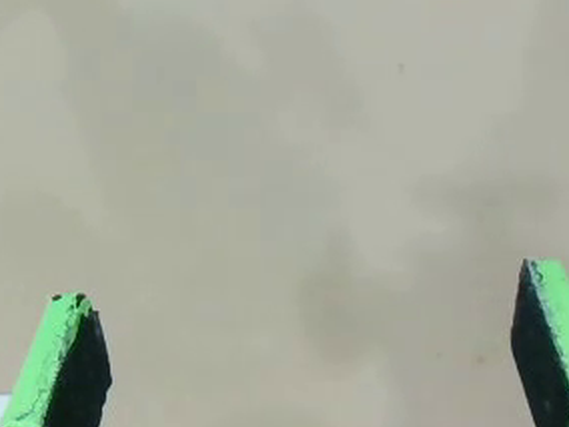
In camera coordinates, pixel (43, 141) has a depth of 20 inches.
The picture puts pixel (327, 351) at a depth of 19 inches.
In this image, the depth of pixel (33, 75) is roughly 21 inches.
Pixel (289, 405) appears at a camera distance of 19 inches.
